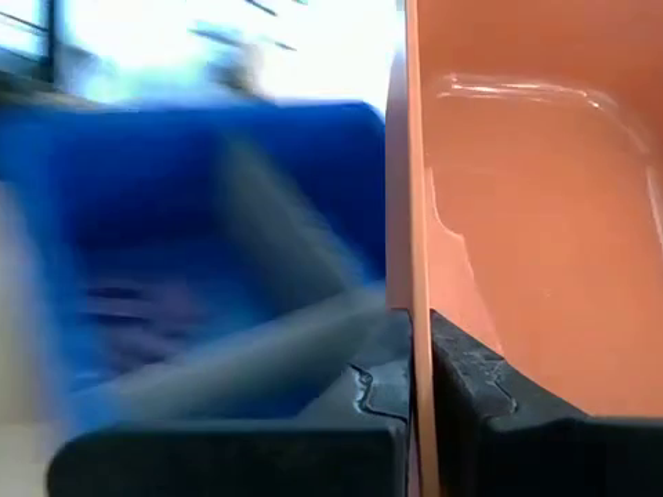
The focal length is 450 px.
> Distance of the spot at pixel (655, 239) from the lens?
approximately 7.6 inches
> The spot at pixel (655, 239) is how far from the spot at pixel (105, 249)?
approximately 19.9 inches
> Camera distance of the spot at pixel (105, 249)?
approximately 20.0 inches
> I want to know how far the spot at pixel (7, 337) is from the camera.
approximately 19.3 inches
